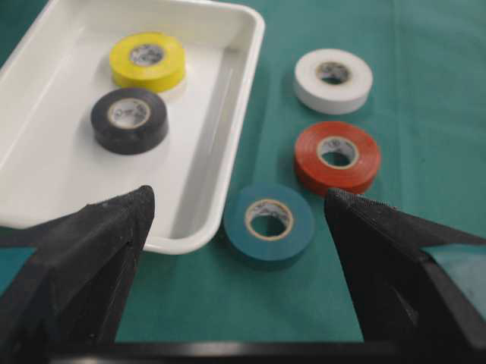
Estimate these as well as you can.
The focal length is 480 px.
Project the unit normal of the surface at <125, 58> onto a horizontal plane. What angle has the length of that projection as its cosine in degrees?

Approximately 87°.

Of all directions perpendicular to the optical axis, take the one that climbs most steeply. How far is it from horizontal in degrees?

Approximately 36°.

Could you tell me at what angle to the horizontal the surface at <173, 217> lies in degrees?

Approximately 1°.

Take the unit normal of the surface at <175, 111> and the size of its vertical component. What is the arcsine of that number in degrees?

Approximately 90°.

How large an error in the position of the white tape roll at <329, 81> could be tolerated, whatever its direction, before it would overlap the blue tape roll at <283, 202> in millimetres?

Approximately 109 millimetres.

